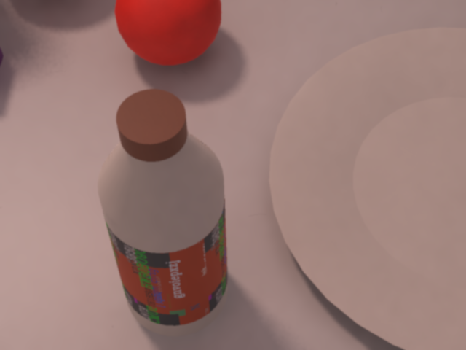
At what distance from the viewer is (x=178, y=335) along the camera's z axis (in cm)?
48.3

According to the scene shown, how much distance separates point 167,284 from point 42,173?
6.29 inches

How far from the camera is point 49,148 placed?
55.9 cm

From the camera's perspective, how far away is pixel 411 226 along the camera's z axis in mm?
517

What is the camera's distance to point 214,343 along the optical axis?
1.577 feet

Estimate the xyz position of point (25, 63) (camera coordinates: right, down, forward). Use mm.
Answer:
(-148, -79, 601)

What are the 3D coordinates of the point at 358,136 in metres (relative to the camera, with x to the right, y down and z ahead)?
(0.082, -0.025, 0.554)

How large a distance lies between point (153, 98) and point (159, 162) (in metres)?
0.03

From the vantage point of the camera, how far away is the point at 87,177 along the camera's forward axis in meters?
0.55

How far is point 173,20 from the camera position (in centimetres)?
54.7

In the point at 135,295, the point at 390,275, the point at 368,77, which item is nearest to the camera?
the point at 135,295

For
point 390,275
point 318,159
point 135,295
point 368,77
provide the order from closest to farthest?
point 135,295, point 390,275, point 318,159, point 368,77

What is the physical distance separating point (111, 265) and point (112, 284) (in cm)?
1.2

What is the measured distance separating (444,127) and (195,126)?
165 millimetres

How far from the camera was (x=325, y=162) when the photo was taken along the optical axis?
1.764 feet

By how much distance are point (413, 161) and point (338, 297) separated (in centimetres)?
11.6

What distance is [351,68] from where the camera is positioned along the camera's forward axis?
0.58 m

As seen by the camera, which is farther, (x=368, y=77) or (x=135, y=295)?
(x=368, y=77)

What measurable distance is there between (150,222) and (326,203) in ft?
0.54

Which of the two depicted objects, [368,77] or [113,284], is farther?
[368,77]

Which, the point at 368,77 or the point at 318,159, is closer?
the point at 318,159

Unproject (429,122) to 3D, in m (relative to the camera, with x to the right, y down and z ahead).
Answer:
(0.130, -0.035, 0.562)

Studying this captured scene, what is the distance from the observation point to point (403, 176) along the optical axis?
0.54 metres
